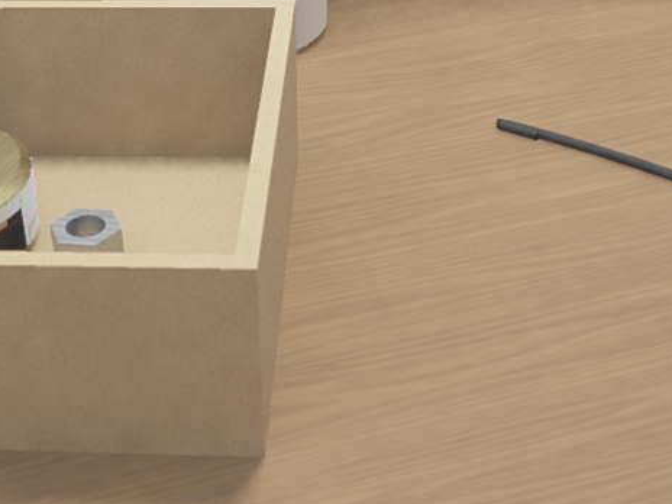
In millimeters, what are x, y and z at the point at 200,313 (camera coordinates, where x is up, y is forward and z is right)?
(-19, 417, -41)

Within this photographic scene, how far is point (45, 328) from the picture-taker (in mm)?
422

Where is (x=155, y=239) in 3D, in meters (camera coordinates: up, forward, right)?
(0.005, 0.553, -0.073)

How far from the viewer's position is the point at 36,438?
0.448 m

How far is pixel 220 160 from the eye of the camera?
0.606 meters

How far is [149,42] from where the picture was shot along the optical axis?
0.578 m

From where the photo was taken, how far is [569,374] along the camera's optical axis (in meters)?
0.485

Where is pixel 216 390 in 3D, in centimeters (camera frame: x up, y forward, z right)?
(-4.4, 43.4, -3.8)

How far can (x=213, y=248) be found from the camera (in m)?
0.547

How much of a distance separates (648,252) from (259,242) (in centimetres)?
19.5

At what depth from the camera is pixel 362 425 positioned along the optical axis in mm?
462

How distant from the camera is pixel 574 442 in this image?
45.6 cm

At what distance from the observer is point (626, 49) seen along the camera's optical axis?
0.703m
